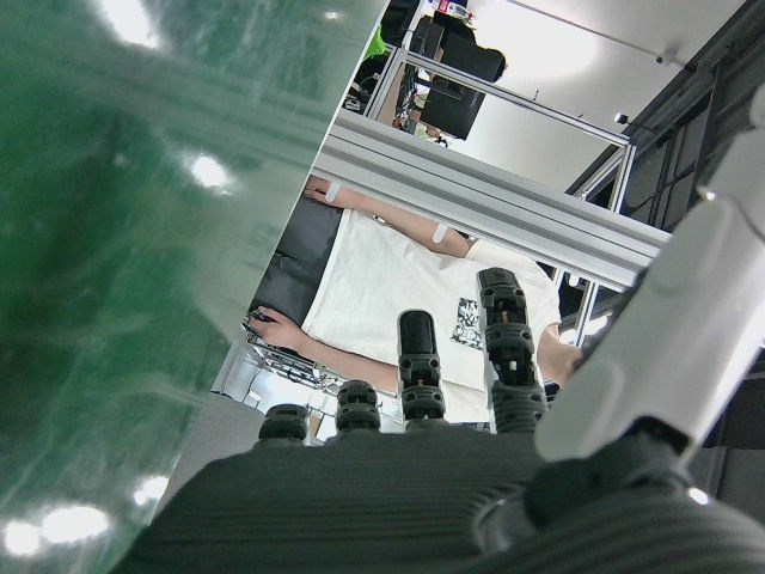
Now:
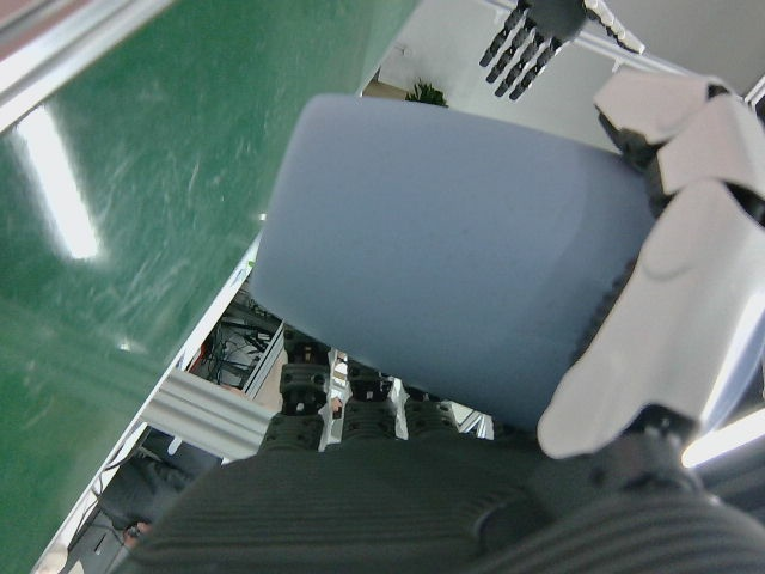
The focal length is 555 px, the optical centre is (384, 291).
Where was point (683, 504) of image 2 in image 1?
on the gripper
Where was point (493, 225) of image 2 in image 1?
out of view
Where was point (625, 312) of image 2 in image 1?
moved
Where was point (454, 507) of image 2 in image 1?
on the gripper
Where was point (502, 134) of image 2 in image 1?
out of view
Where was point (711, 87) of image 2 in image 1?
moved
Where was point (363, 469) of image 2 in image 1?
on the gripper
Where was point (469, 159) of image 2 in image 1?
out of view
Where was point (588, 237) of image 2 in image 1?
out of view
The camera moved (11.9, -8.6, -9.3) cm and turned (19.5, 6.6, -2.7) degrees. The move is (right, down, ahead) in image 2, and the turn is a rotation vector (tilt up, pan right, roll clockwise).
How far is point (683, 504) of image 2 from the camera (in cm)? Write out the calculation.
In image 1: it moves with the camera, so can't triangulate
Depth: about 6.7 cm
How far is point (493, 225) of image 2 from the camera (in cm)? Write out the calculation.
In image 1: out of view, so can't triangulate
Depth: about 10.6 cm
